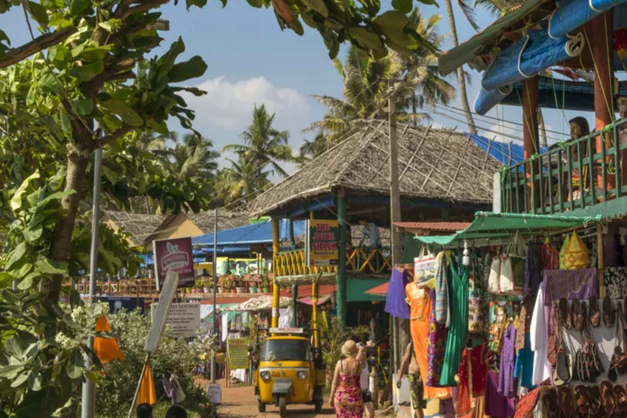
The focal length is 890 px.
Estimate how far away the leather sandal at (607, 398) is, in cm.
924.2
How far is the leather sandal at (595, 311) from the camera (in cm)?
949.2
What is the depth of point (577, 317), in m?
9.602
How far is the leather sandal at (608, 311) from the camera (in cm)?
936.7
